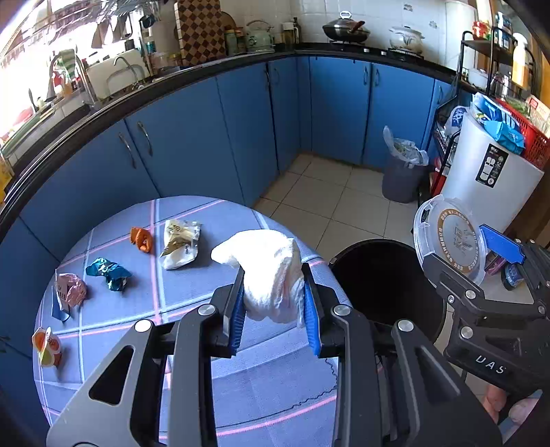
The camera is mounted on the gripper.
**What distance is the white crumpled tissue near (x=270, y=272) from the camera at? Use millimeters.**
100 millimetres

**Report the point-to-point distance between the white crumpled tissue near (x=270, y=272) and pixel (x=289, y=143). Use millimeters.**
1296 millimetres

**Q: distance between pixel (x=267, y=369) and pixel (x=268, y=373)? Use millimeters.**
4 millimetres

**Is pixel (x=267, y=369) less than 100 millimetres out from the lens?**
nope

